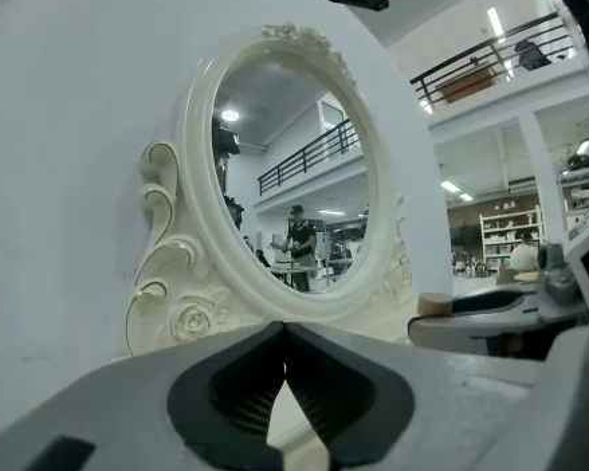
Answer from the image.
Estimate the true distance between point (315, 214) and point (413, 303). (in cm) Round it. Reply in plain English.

The real-world distance between point (315, 214) and point (413, 303) is approximately 42 centimeters.

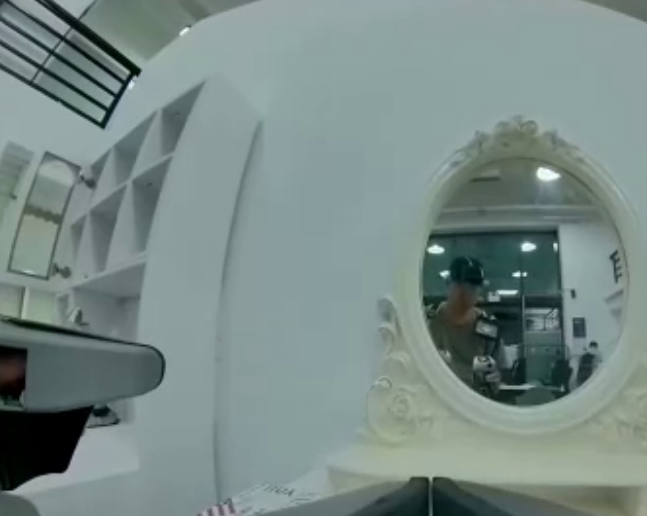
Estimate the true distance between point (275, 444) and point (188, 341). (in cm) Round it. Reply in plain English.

The real-world distance between point (275, 444) and point (188, 341) is approximately 37 centimeters.

